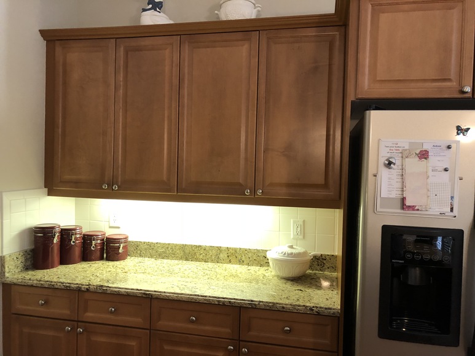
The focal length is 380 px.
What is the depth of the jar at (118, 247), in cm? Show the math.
Edges: (117, 233), (117, 261)
Real size ≈ 18.0 cm
Apparent size = 261 - 233 = 28 px
Distance = focal length × real size / apparent size = 380 × 18.0 / 28 = 244.3 cm
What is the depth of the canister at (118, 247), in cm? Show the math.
Edges: (117, 233), (117, 261)
Real size ≈ 18.0 cm
Apparent size = 261 - 233 = 28 px
Distance = focal length × real size / apparent size = 380 × 18.0 / 28 = 244.3 cm
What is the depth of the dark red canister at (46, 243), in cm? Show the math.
Edges: (46, 223), (46, 269)
Real size ≈ 27.6 cm
Apparent size = 269 - 223 = 46 px
Distance = focal length × real size / apparent size = 380 × 27.6 / 46 = 228.0 cm
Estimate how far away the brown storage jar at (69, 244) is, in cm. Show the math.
Edges: (71, 225), (70, 264)
Real size ≈ 24.8 cm
Apparent size = √((71 - 70)² + (264 - 225)²) = 39 px
Distance = focal length × real size / apparent size = 380 × 24.8 / 39 = 241.6 cm
